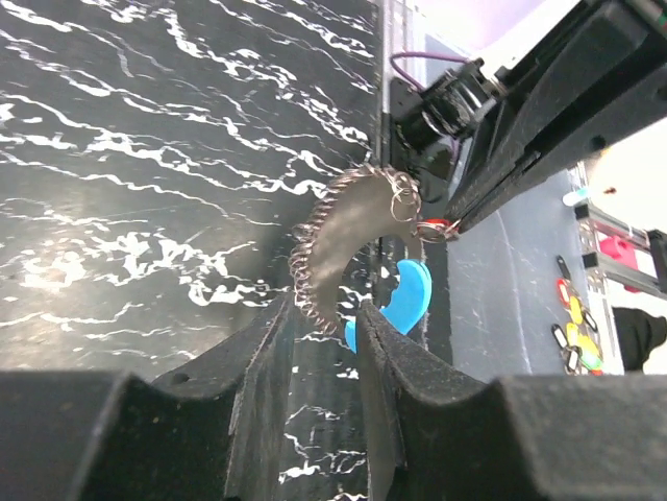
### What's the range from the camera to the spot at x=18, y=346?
The distance from the camera to the spot at x=18, y=346 is 12.3in.

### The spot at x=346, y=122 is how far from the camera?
The spot at x=346, y=122 appears at a camera distance of 22.3in.

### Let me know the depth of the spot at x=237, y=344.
Relative to the camera, the spot at x=237, y=344 sits at a depth of 3.8in.

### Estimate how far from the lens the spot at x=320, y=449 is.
The z-distance from the camera to the spot at x=320, y=449 is 16.4in.

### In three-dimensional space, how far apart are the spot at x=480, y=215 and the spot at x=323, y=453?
The estimated distance from the spot at x=323, y=453 to the spot at x=480, y=215 is 12.0in.

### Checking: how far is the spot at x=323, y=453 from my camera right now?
The estimated depth of the spot at x=323, y=453 from the camera is 16.4in.

